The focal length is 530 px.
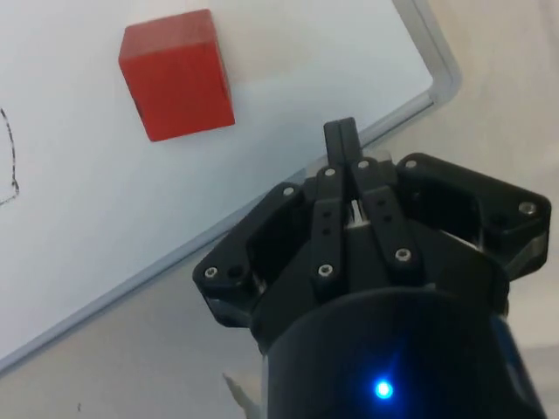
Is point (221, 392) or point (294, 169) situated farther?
point (221, 392)

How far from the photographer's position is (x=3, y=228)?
383mm

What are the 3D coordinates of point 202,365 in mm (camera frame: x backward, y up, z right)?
(-519, -143, -77)

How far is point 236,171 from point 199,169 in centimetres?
2.6

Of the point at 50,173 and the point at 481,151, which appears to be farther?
the point at 481,151

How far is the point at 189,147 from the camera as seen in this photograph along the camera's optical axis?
35.9 cm

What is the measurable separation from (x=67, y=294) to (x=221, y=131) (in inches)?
7.69

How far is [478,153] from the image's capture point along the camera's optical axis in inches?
15.50

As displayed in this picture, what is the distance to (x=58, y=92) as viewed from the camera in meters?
0.324

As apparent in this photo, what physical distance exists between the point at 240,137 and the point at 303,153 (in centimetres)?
4.6

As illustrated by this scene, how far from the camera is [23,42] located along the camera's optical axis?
11.94 inches

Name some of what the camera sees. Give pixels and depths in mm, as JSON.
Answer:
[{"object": "red cube", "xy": [176, 73], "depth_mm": 273}, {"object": "whiteboard", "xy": [79, 236], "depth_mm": 396}]

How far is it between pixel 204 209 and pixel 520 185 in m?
0.245

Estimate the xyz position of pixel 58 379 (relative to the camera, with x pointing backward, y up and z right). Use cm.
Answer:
(-50.7, -15.2, -21.1)

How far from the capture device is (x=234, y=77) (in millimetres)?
331

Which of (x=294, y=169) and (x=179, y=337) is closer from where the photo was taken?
(x=294, y=169)

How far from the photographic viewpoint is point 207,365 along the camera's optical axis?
0.520m

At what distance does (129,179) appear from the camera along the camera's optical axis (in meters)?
0.369
